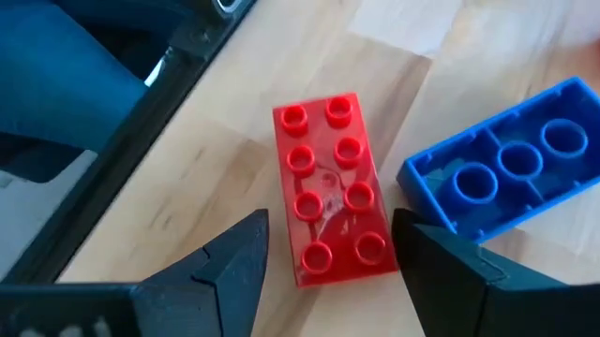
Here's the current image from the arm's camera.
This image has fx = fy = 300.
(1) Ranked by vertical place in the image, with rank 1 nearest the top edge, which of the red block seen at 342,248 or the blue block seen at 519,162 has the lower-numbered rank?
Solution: The blue block
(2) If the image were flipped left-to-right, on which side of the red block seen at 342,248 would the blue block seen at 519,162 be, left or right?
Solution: Left
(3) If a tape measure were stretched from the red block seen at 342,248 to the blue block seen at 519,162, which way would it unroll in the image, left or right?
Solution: Right
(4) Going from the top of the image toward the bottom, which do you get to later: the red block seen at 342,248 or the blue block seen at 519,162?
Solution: The red block
